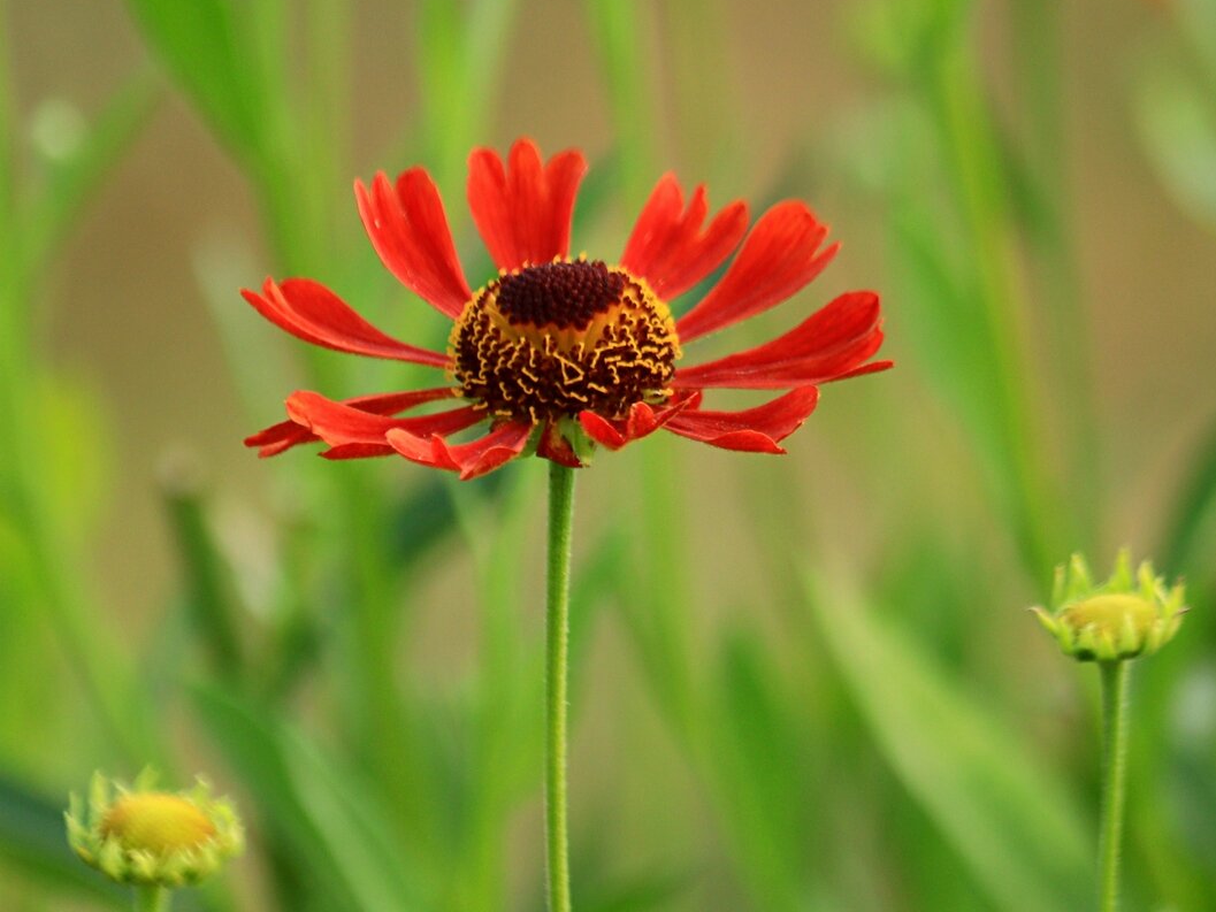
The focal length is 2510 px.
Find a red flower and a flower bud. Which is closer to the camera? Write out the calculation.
Red flower: at (568, 322), depth: about 21.1 cm
Flower bud: at (152, 833), depth: about 18.9 cm
Comparison: 18.9 < 21.1
Closer: flower bud
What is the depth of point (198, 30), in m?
0.273
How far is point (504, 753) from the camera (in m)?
0.280
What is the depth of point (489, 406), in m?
0.209
